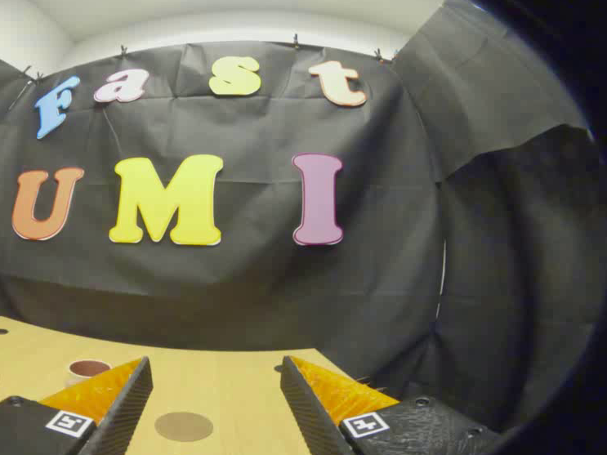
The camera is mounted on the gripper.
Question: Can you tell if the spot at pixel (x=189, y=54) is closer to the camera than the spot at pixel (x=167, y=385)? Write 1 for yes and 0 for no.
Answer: 0

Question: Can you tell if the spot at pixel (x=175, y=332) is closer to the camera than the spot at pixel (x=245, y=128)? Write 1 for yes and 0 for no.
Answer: 1

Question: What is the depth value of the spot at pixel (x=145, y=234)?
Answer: I'd estimate 26 in.

